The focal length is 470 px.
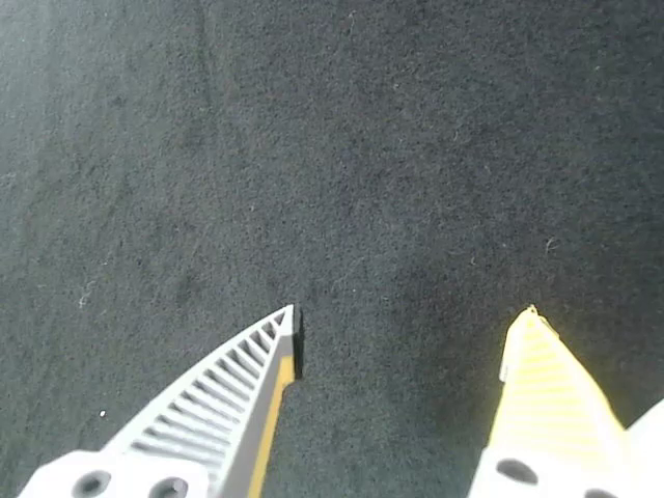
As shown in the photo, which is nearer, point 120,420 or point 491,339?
point 491,339

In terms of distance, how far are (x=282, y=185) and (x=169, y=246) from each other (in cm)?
5.6

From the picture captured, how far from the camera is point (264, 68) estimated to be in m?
0.202

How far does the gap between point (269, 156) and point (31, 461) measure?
0.164 meters

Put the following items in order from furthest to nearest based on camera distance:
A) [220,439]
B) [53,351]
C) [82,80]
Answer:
[82,80], [53,351], [220,439]

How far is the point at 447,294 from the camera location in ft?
0.494

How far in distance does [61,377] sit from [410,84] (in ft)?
0.616

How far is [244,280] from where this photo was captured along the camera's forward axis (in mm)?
180

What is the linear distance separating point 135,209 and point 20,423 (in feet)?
0.350

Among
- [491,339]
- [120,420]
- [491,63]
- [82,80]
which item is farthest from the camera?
[82,80]

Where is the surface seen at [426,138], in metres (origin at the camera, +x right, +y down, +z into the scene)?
(0.037, -0.037, 0.166)

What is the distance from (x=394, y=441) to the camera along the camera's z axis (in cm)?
14.6

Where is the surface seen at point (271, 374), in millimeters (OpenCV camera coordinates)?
(-11, 28, 101)

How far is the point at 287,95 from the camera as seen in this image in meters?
0.194

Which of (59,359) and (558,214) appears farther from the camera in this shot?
(59,359)

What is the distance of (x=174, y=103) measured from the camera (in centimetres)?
21.7

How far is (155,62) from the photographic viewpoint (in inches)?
9.01

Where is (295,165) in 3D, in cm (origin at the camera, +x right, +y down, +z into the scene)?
(-1.0, -3.0, 18.4)

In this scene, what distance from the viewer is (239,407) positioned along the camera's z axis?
9.0 centimetres

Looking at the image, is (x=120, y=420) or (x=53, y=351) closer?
(x=120, y=420)

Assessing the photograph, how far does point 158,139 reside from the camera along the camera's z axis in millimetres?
216

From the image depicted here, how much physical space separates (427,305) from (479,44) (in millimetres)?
94

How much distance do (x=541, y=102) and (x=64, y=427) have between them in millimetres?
221
